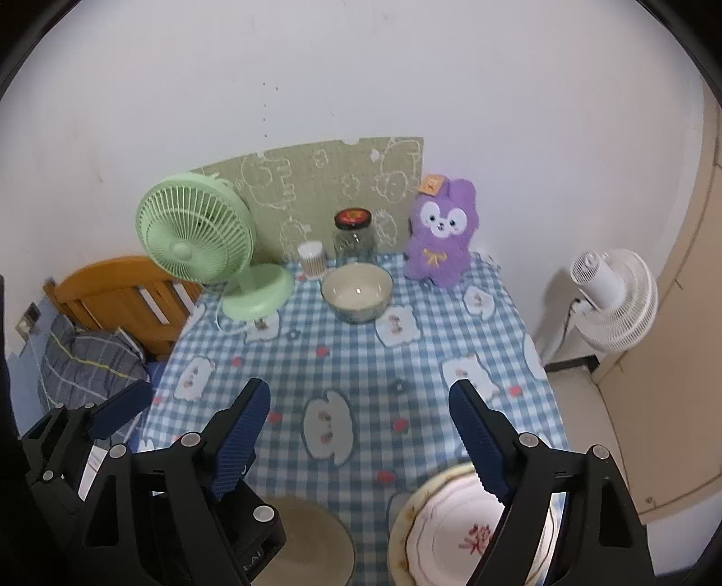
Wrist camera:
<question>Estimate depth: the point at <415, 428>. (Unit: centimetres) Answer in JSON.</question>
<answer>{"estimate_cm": 36.4}</answer>
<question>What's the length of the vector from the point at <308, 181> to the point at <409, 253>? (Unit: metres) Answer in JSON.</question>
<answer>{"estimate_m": 0.257}</answer>
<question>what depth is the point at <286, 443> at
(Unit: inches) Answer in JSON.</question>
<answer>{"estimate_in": 14.2}</answer>
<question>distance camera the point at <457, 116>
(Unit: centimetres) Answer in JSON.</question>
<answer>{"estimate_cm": 41.6}</answer>
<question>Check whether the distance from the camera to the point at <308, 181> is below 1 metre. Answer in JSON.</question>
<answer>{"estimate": true}</answer>
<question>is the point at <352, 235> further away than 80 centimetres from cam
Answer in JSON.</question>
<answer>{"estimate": false}</answer>
